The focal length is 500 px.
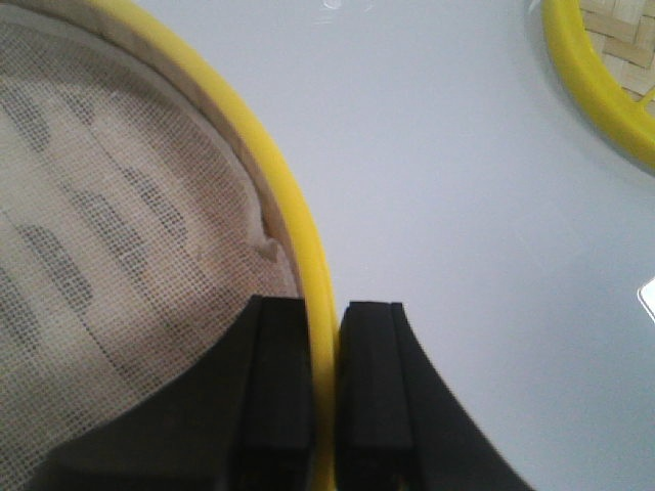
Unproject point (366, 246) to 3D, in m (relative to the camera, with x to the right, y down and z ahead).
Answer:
(0.020, 0.012, 0.261)

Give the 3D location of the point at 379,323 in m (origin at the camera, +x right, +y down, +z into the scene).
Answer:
(0.011, 0.021, 0.105)

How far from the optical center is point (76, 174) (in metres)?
0.181

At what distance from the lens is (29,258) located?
169 mm

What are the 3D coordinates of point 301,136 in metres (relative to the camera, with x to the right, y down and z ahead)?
(-0.015, -0.047, 0.276)

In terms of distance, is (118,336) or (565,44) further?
(565,44)

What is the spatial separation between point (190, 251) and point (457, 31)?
0.795 feet

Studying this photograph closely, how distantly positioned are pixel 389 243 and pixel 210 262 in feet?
0.380

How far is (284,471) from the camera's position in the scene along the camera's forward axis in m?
0.073

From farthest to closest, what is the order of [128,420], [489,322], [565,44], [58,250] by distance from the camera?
[565,44] → [489,322] → [58,250] → [128,420]

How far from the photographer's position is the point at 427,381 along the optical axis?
0.287ft

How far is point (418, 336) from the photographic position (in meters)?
0.249

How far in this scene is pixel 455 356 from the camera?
0.820 feet

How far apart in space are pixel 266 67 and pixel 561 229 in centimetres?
19.3

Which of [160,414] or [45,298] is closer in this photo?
[160,414]

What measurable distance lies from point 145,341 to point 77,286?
30mm

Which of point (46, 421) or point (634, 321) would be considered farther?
point (634, 321)

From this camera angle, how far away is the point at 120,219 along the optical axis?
6.97 inches

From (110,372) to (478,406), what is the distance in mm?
170

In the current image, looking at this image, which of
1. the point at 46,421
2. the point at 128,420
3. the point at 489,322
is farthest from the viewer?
the point at 489,322

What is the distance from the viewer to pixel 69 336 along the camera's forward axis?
0.160 m

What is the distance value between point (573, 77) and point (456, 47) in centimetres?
7.3

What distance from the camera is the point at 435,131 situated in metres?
0.296
